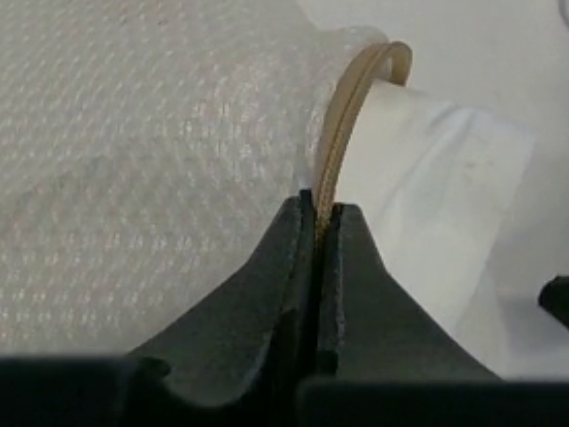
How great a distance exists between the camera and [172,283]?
219mm

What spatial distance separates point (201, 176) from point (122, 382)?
7.17 inches

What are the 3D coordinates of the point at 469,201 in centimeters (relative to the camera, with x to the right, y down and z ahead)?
(4.8, -0.3, 20.9)

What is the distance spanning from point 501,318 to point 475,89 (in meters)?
0.13

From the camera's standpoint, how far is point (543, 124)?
47.8 centimetres

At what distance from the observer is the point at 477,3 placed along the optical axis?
0.45m

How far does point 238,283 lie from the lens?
0.10 metres

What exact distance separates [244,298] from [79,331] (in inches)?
5.35

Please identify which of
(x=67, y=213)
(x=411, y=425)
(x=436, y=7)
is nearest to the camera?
(x=411, y=425)

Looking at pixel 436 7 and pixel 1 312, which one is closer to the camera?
pixel 1 312

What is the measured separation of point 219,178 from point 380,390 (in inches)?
7.27

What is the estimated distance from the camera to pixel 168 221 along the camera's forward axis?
0.22m

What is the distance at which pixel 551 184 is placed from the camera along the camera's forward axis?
0.48m

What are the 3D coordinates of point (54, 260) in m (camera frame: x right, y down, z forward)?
(-0.062, 0.012, 0.230)

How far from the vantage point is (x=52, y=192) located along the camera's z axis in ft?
0.76

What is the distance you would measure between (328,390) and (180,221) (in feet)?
0.61

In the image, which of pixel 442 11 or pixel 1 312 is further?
pixel 442 11

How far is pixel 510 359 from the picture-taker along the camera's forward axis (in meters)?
0.43

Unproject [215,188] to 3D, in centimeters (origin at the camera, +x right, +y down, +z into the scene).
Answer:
(-1.8, -0.7, 21.7)

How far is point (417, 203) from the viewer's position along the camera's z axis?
202 mm

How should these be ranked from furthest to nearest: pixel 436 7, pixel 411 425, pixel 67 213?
pixel 436 7, pixel 67 213, pixel 411 425

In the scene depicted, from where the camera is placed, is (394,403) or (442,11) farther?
(442,11)

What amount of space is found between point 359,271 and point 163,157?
0.408 feet
